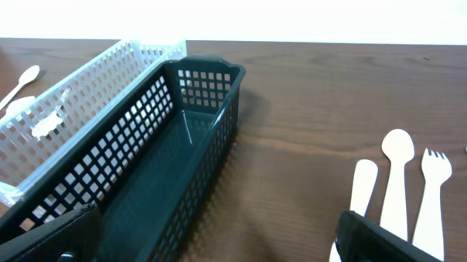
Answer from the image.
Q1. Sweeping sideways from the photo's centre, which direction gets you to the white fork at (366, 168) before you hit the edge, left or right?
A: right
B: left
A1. A

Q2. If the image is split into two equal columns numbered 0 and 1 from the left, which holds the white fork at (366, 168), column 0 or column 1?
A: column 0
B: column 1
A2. B

